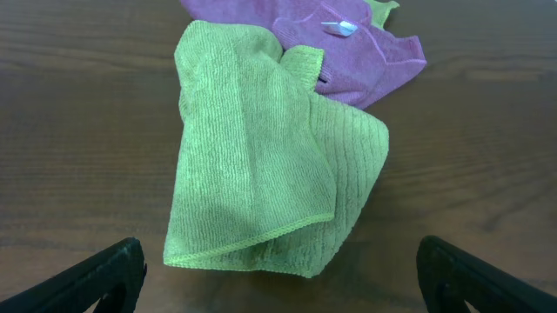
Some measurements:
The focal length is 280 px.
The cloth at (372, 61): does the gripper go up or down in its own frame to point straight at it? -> Up.
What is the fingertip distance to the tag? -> ~26.7 cm.
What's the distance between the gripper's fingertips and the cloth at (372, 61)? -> ~25.5 cm.
